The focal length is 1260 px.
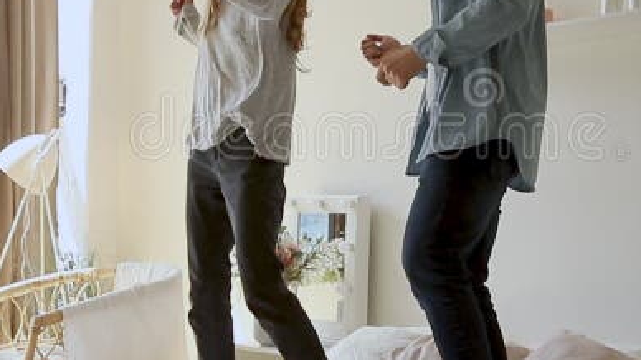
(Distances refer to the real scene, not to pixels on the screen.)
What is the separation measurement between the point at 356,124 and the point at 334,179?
203mm

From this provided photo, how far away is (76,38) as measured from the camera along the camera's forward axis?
5307mm

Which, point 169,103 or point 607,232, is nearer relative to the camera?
point 607,232

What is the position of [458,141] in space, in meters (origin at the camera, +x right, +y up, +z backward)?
(0.24, 0.07, -2.21)

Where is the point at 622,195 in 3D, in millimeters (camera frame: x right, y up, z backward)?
(793, -42, -3286)

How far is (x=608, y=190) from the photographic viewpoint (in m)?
3.32

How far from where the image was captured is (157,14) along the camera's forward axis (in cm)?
513

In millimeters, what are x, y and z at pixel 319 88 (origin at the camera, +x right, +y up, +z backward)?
(-3, 316, -4338)

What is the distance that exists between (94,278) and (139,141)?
0.85m

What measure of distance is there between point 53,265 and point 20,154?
2.46 feet

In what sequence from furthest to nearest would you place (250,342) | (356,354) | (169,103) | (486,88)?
1. (169,103)
2. (250,342)
3. (356,354)
4. (486,88)

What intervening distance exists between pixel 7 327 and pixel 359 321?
5.37 ft

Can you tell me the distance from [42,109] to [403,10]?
1.91 metres

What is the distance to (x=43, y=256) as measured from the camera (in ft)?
16.9

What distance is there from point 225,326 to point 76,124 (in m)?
2.80

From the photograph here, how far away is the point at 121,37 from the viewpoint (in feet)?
17.3

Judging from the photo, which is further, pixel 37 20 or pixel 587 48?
pixel 37 20

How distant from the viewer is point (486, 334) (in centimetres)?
226

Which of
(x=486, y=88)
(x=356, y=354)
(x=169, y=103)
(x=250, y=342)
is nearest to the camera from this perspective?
(x=486, y=88)

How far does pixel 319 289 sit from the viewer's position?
404 centimetres

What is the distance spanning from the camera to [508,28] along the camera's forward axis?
218 centimetres

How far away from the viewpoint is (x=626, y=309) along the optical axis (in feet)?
10.6

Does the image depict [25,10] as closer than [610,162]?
No
